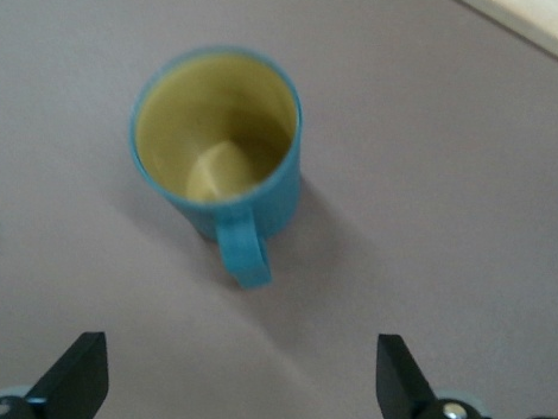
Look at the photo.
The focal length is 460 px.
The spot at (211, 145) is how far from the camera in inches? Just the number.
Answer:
11.8
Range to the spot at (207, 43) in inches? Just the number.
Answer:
13.3
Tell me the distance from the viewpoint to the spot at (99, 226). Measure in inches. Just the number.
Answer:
11.8
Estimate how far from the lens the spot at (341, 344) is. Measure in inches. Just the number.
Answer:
10.6
